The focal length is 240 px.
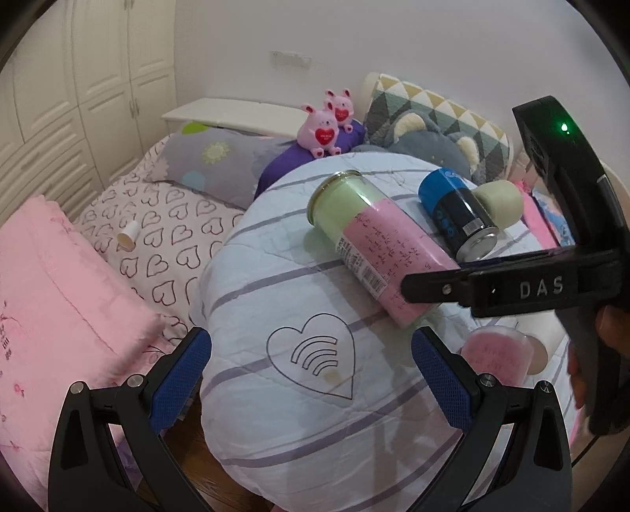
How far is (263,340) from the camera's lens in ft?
0.54

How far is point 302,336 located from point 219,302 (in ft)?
0.24

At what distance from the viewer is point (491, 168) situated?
758 millimetres

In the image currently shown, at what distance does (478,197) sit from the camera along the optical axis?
0.26 meters

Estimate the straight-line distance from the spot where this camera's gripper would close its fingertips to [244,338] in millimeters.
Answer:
60

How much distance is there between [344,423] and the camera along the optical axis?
13.3cm

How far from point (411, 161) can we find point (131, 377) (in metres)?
0.46

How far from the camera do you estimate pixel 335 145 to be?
0.70 meters

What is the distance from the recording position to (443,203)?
9.77 inches

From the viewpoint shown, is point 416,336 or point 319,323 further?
point 319,323

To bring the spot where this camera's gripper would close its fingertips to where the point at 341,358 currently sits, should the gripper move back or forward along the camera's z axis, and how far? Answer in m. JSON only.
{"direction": "forward", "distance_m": 0.032}

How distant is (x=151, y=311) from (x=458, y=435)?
0.52 meters

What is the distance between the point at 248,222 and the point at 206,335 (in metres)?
0.16

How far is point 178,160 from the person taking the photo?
2.842 ft

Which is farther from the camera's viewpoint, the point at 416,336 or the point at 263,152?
the point at 263,152

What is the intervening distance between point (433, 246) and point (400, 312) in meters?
0.05

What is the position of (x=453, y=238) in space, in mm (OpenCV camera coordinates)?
(159, -23, 234)

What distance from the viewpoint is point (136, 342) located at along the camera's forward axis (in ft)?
1.15

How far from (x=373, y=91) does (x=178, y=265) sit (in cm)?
98.3

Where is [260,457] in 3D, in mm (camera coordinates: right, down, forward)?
(-32, 126, 115)

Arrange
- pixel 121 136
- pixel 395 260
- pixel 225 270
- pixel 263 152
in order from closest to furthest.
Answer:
pixel 395 260 → pixel 225 270 → pixel 263 152 → pixel 121 136

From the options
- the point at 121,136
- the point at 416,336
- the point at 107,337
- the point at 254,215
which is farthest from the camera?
the point at 121,136

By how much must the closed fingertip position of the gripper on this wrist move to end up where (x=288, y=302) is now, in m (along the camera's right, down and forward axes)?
(-0.016, -0.001, 0.054)

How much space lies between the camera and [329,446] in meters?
0.12

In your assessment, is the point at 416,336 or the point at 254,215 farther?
the point at 254,215

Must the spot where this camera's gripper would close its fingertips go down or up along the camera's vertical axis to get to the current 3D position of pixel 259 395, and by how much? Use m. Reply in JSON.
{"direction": "down", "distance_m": 0.055}

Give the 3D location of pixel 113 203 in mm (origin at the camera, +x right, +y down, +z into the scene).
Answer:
(-868, -244, 793)
